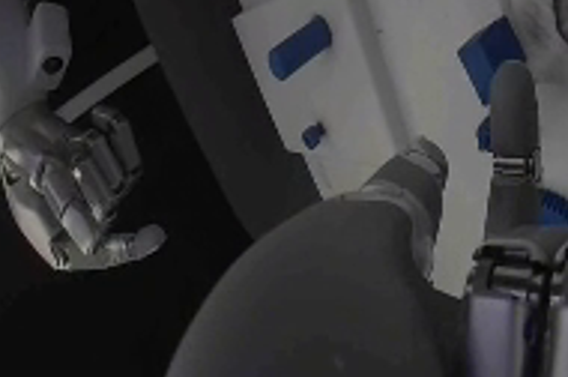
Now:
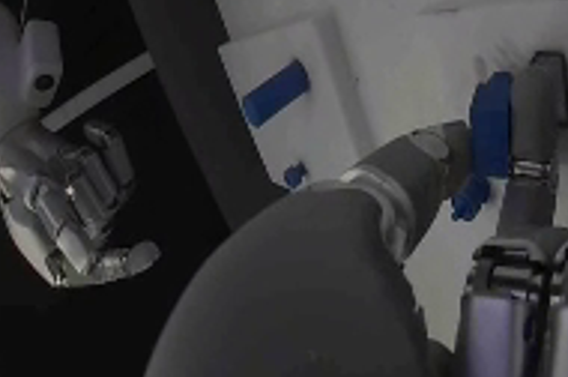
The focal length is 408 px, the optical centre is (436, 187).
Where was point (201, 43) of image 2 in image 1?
[208, 25]
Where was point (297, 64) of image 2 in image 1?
[319, 19]
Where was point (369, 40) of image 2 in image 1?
out of view
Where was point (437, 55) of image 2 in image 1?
out of view
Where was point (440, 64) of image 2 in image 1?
out of view
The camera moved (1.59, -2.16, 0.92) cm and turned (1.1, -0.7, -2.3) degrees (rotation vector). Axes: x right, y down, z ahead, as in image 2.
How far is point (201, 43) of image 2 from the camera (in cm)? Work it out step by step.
Same point in image 1: (208, 25)
Lens distortion: too large to triangulate
Depth by eye ≈ 36.6 cm
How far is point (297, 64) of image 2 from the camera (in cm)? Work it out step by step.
Same point in image 1: (319, 19)
Lens distortion: too large to triangulate
Depth by eye ≈ 22.0 cm
